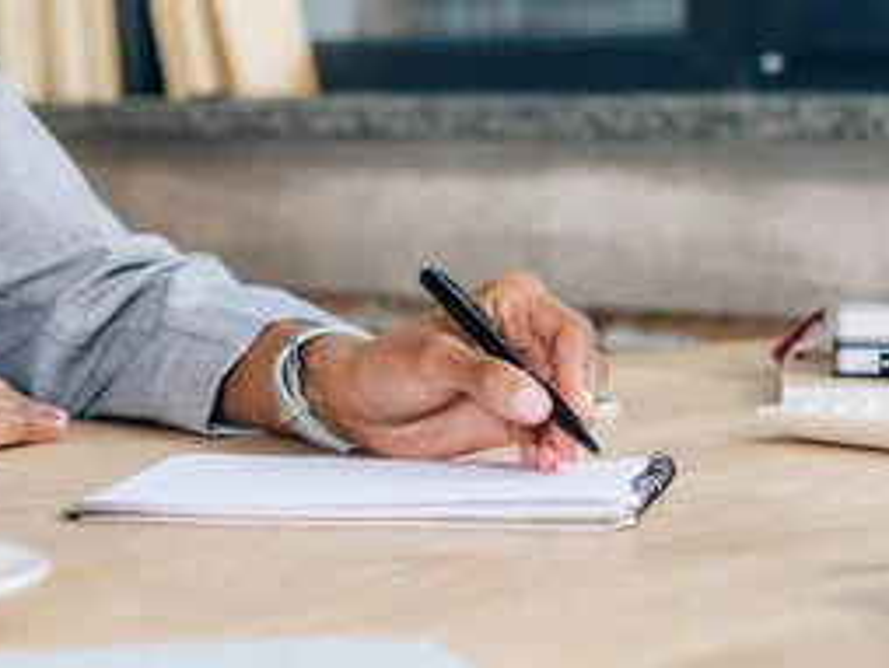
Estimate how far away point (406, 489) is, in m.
1.076
